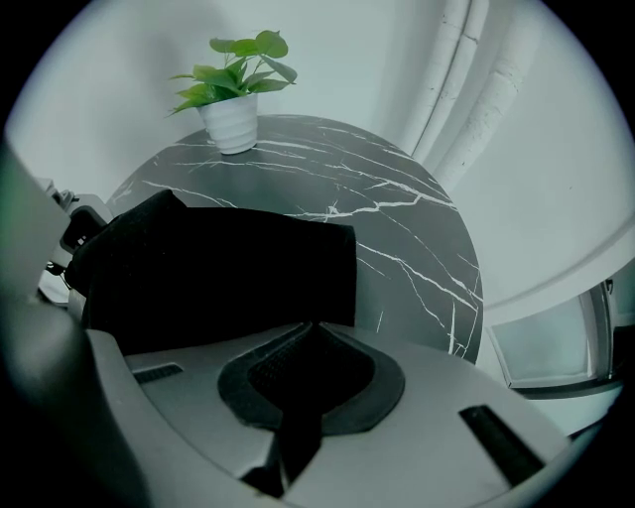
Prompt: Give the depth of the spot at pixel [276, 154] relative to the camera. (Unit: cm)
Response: It's 23.0 cm away.

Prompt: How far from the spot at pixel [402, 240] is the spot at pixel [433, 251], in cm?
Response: Just about 4.4 cm.

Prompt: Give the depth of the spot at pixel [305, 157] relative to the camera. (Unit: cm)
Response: Roughly 22.8 cm from the viewpoint.

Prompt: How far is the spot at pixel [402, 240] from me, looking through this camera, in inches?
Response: It's 6.2 in away.

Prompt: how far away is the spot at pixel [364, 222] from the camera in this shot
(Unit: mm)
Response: Around 164 mm.

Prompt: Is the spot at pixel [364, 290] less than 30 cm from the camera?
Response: Yep.

